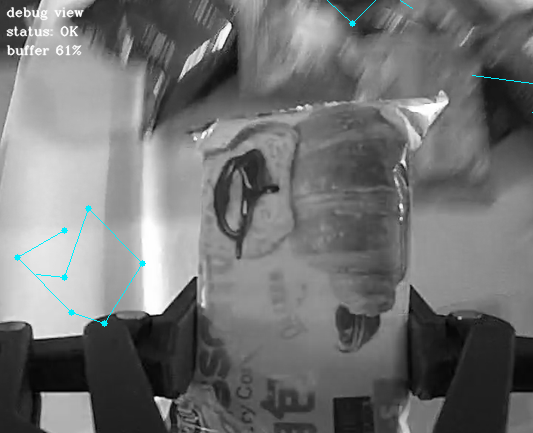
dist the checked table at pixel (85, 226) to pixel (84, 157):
39 mm
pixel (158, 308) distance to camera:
215 mm
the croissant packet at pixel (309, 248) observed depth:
120 mm
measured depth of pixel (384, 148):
129 mm
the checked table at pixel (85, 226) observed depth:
235 mm
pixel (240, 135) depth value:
137 mm
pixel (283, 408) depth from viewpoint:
113 mm
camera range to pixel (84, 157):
255 mm
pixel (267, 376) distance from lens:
115 mm
